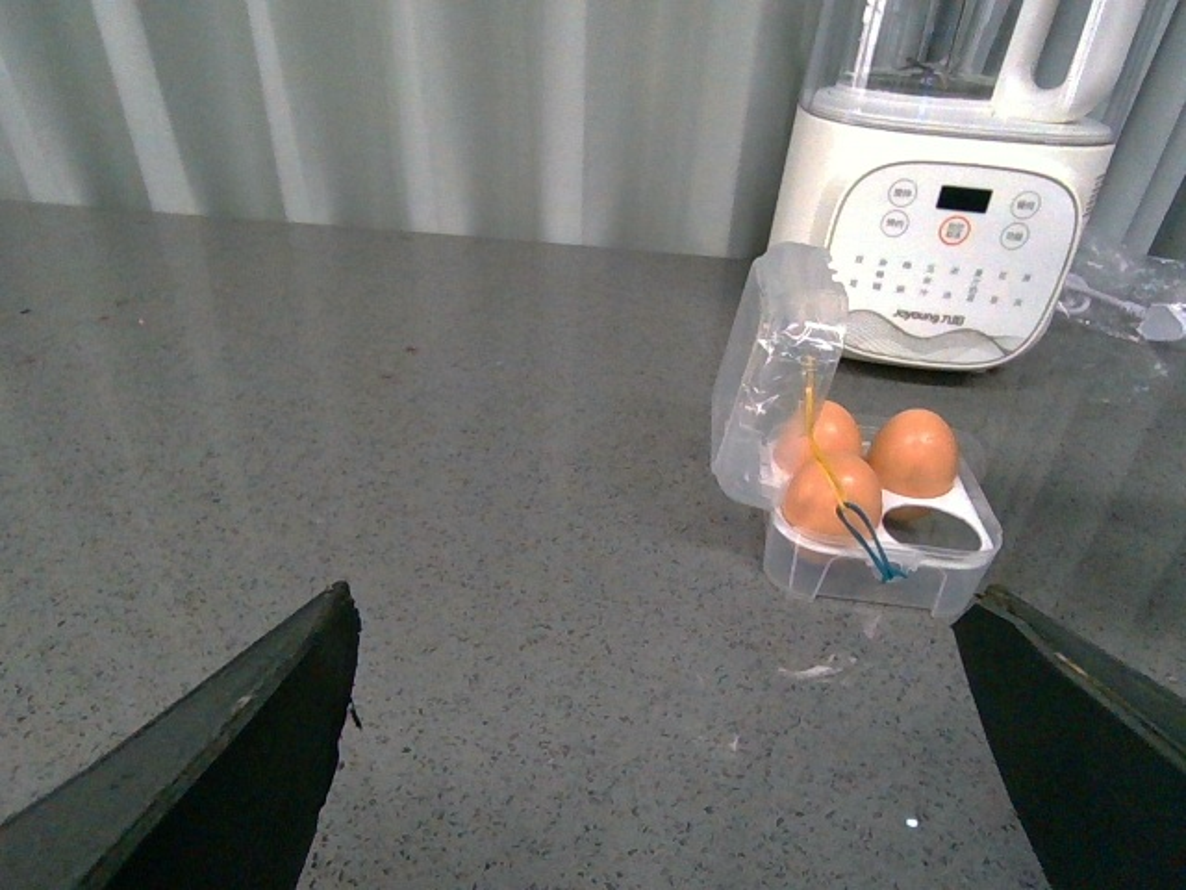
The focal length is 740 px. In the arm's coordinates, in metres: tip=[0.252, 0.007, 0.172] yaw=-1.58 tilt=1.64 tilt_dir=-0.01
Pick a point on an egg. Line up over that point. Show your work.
Egg: at (916, 449)
Spot straight below the gripper: below the image
Offset right in the image ≈ 0.145 m
Offset up in the image ≈ 0.228 m
Image right, in the arm's axes = (cos(yaw), sin(yaw)) = (cos(-1.58), sin(-1.58)) = (-0.009, -1.000)
Image up, in the arm's axes = (-sin(yaw), cos(yaw)) = (1.000, -0.009)
Move = offset right * image right + offset up * image up = 0.145 * (-0.009, -1.000) + 0.228 * (1.000, -0.009) = (0.227, -0.147) m
Target = tip + move = (0.252, 0.007) + (0.227, -0.147) = (0.479, -0.140) m
Distance to move = sqrt(0.227^2 + (-0.147)^2) = 0.270 m
Lined up already (within 0.02 m)? 0.270 >= 0.02, so no
